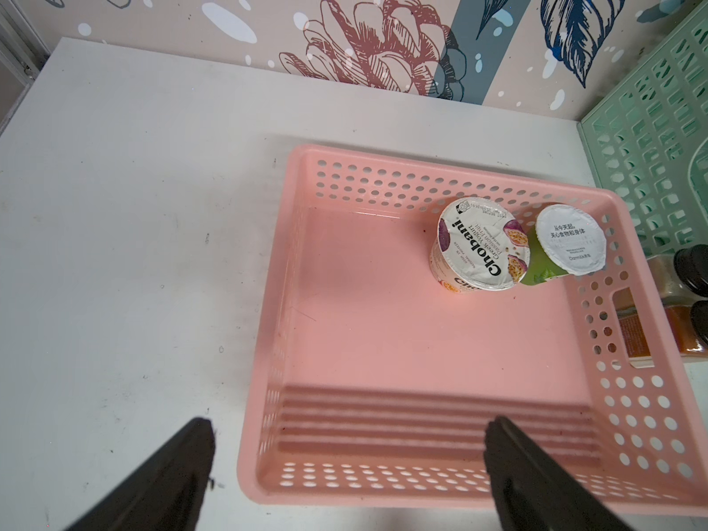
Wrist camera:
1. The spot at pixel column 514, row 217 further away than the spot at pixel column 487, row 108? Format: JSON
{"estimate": false}
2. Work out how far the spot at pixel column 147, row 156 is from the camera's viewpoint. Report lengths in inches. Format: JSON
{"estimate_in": 13.3}
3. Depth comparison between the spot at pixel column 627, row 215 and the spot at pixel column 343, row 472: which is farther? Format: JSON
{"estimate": "spot at pixel column 627, row 215"}
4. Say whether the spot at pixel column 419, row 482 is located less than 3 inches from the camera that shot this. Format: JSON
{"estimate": false}
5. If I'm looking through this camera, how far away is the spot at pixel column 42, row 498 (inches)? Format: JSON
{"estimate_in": 8.8}
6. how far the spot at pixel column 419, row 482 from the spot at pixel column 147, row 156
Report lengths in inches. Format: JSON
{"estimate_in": 15.9}
